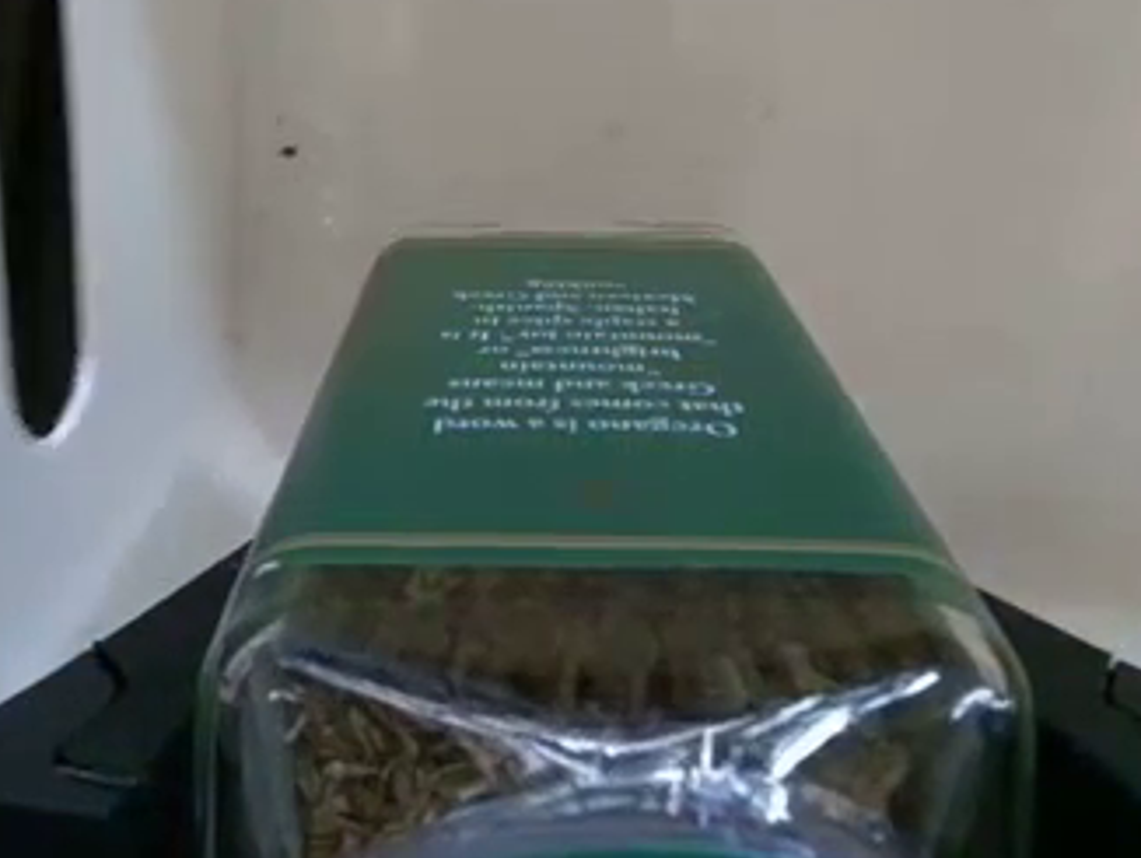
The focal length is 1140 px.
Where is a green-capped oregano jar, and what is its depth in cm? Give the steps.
Pixel: (610, 621)
Opposite edges: (232, 599), (956, 574)
Apparent size = sqrt((956 - 232)^2 + (599 - 574)^2) = 724 px
Physical size: about 4.4 cm
Depth = focal length * physical size / apparent size = 1140 * 4.4 / 724 = 6.9 cm
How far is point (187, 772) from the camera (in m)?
0.065
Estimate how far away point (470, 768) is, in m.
0.061
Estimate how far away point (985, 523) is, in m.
0.178
